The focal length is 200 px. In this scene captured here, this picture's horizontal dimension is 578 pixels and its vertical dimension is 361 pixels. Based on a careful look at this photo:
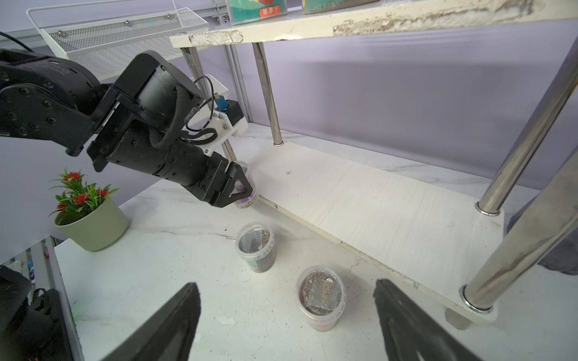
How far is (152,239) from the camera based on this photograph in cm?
48.1

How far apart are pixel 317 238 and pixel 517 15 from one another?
0.370 metres

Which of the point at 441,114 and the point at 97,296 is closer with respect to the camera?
the point at 97,296

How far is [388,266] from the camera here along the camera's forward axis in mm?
288

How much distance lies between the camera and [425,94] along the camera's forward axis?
485 mm

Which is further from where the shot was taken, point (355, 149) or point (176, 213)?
point (355, 149)

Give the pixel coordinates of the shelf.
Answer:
[529,140]

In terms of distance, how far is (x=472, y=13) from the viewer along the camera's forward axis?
0.113 metres

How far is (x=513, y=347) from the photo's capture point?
0.252 metres

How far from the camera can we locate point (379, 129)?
1.969 feet

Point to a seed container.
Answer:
(246, 203)

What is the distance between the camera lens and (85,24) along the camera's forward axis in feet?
1.577

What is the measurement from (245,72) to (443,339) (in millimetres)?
893

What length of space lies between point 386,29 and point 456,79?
434 millimetres

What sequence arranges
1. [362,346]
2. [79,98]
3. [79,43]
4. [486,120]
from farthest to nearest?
[79,43] > [486,120] > [362,346] > [79,98]

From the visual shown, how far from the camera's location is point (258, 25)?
0.682 ft

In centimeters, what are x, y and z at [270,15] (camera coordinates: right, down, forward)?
(-2.0, -19.2, 25.9)

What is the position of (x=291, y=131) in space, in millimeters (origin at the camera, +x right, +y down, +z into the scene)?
(23, -169, 825)

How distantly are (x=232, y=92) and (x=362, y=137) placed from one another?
55.6 cm

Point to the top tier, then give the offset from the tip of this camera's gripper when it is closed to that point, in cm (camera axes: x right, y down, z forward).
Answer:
(313, 29), offset (2.3, -16.7, 7.7)
